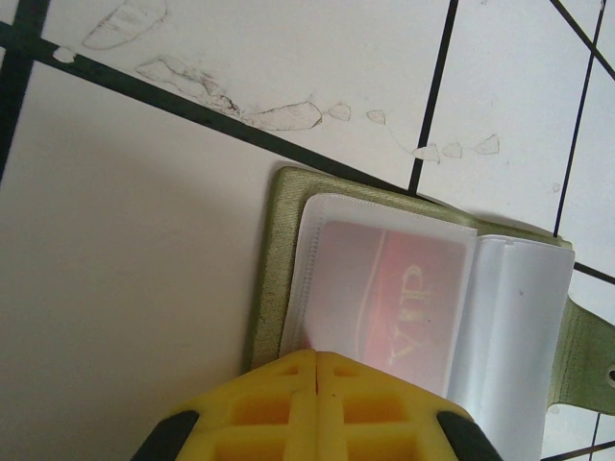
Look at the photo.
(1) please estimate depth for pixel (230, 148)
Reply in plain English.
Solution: The camera is 85 millimeters from pixel (230, 148).
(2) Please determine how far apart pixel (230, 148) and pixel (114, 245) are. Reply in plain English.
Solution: Around 32 millimeters.
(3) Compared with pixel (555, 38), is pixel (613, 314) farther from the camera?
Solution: Yes
